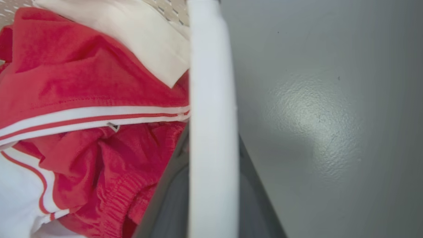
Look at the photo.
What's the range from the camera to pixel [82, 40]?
~16.3 cm
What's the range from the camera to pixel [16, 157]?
~16.1 cm
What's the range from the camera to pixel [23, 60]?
~15.1 cm
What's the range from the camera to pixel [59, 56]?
~15.8 cm
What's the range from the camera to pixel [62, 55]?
~15.8 cm
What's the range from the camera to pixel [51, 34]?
~15.9 cm
